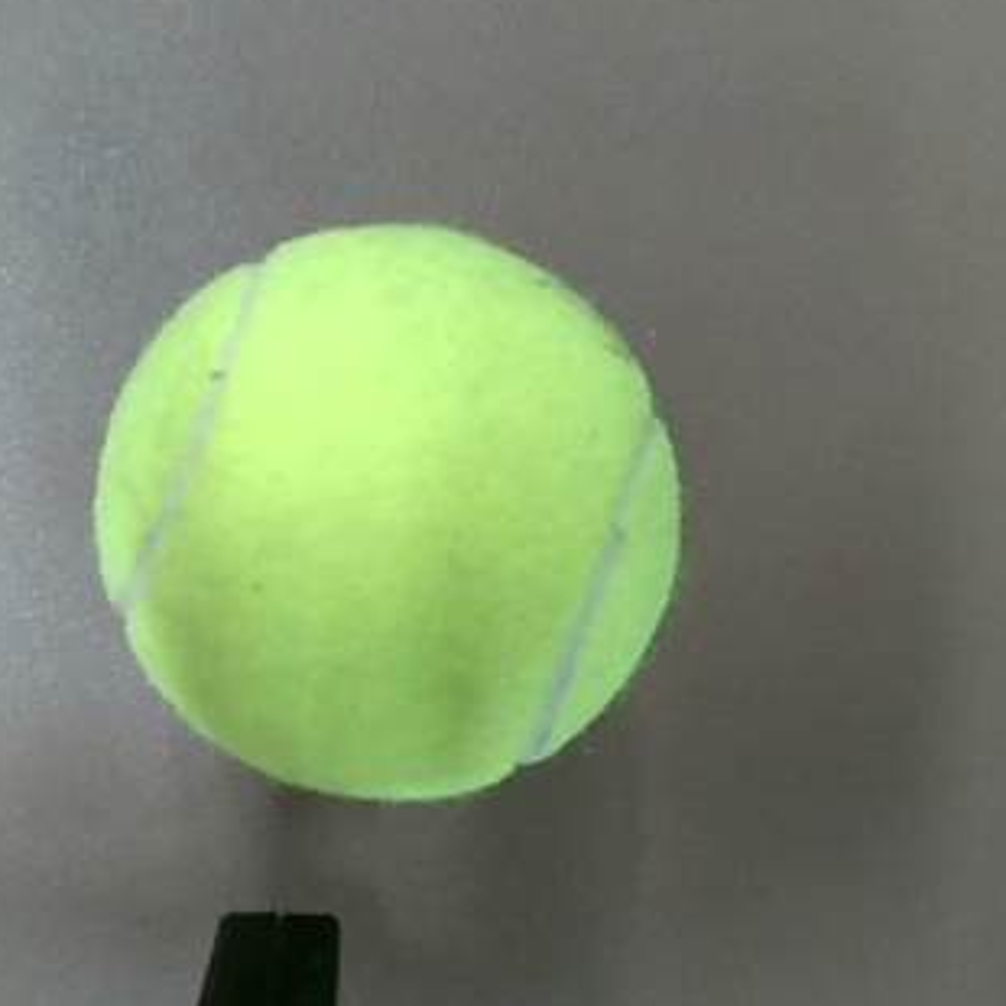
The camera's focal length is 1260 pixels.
The distance from the camera to the tennis ball is 0.125 m.
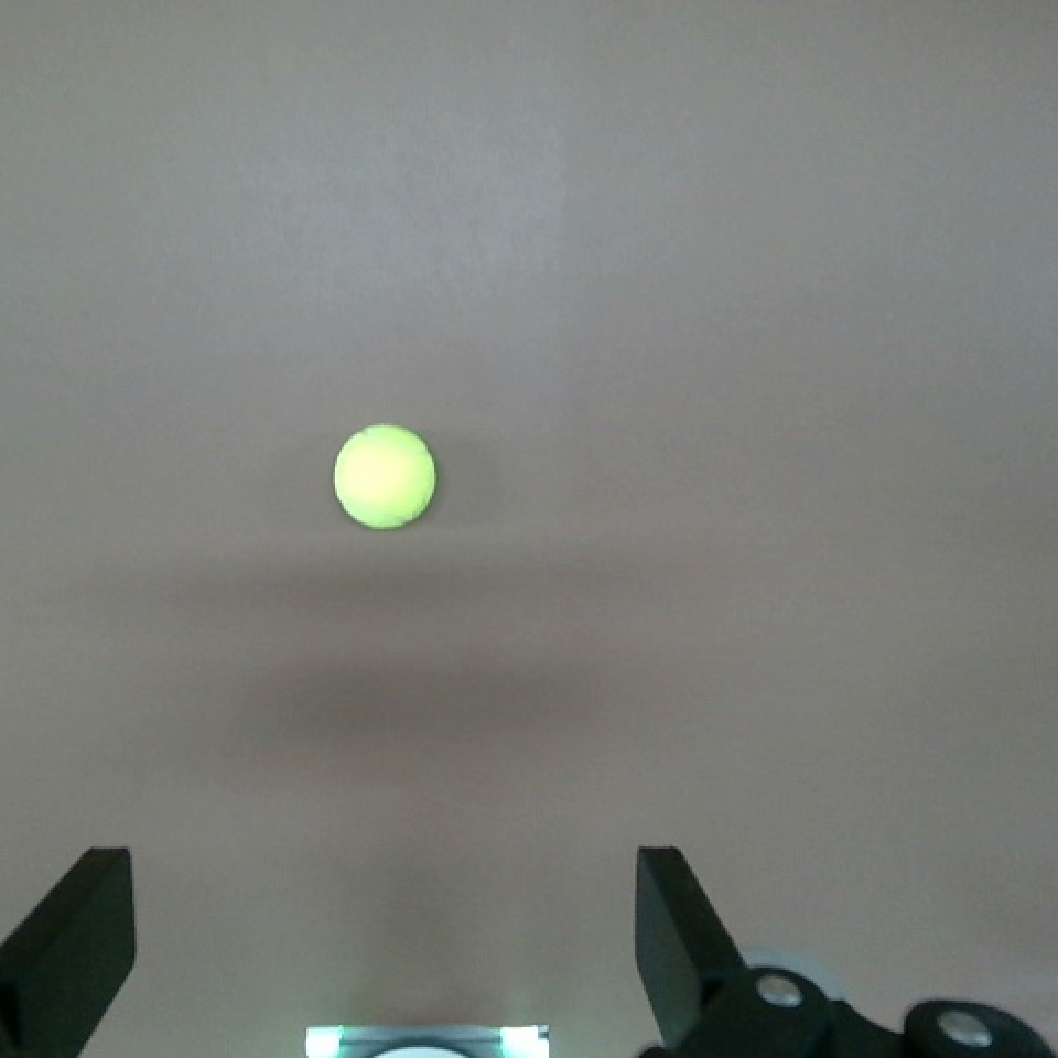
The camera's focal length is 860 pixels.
The distance from the camera to the tennis ball is 0.536 m.
